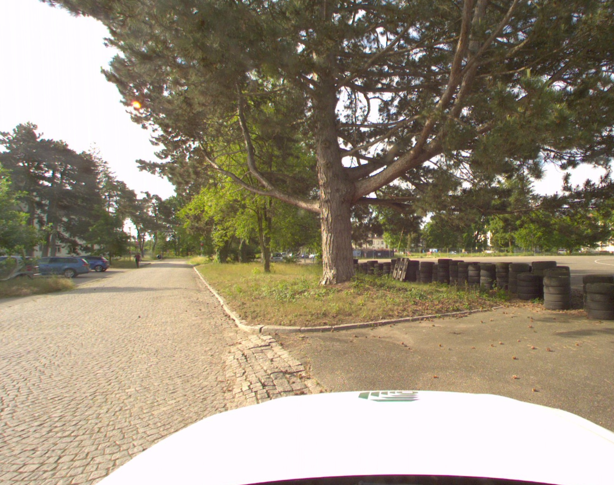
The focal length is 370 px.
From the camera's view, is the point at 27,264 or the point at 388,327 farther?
the point at 27,264

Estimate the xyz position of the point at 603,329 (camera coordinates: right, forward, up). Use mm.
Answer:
(5442, 5719, -1580)

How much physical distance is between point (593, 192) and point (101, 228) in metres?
51.2

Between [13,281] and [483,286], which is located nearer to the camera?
[483,286]

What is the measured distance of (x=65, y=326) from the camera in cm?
935

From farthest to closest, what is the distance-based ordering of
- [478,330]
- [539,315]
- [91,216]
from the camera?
[91,216] > [539,315] > [478,330]

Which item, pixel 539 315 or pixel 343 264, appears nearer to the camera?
pixel 539 315

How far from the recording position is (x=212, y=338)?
727 centimetres

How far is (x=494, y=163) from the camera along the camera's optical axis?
4.56m

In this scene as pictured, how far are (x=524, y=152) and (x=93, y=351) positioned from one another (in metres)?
7.40

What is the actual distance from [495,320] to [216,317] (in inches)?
264

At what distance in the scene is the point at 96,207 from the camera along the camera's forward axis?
164 feet

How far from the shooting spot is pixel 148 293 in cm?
1621

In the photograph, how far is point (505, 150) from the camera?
14.9 feet

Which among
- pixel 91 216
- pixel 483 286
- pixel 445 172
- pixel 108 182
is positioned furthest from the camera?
pixel 108 182

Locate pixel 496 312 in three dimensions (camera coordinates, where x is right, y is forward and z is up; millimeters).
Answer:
(4498, 7912, -1648)

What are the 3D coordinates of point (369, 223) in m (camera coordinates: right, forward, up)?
(3.17, 17.51, 0.92)

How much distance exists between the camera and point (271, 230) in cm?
2249

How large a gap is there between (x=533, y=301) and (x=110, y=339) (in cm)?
997

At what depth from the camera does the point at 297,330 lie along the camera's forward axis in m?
7.12

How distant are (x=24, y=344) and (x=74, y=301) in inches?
286

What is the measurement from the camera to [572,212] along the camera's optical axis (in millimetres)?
9320

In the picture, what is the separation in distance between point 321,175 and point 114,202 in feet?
288
